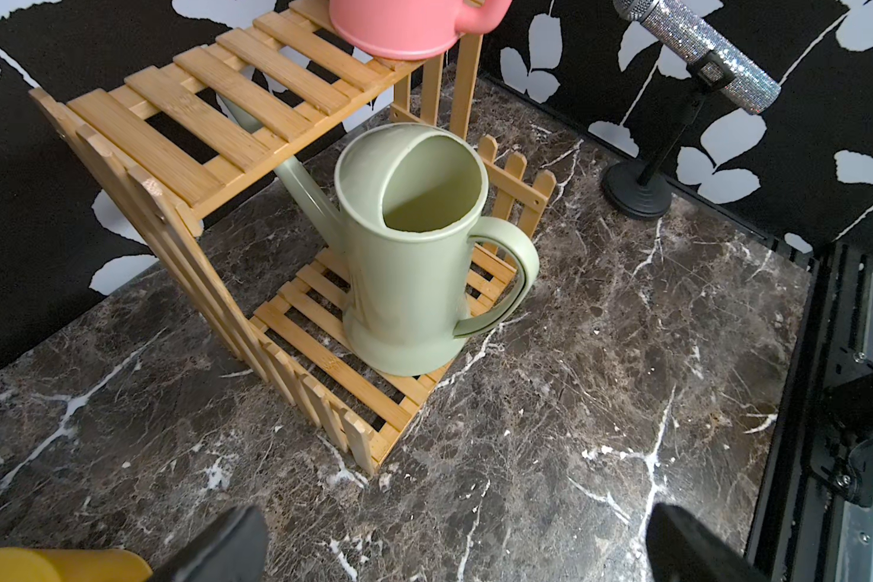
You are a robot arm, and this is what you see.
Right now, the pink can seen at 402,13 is 0.267 m from the gripper tips.
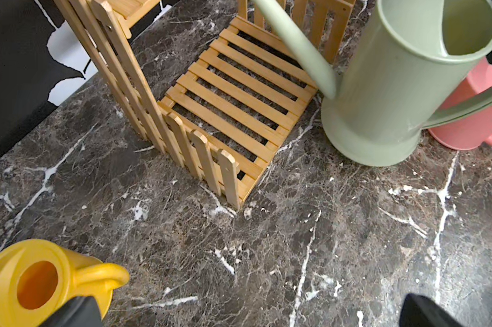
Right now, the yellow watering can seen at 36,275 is 0.334 m from the gripper tips.
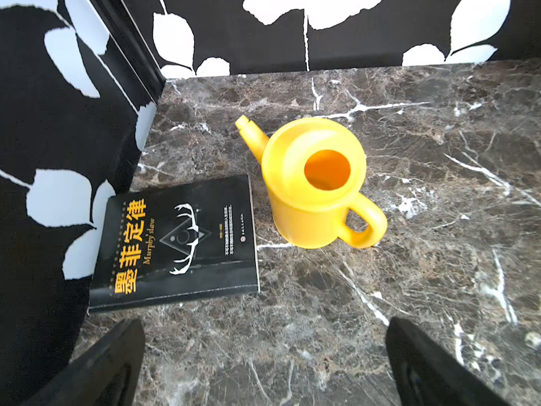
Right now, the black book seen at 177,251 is 0.251 m from the gripper tips.
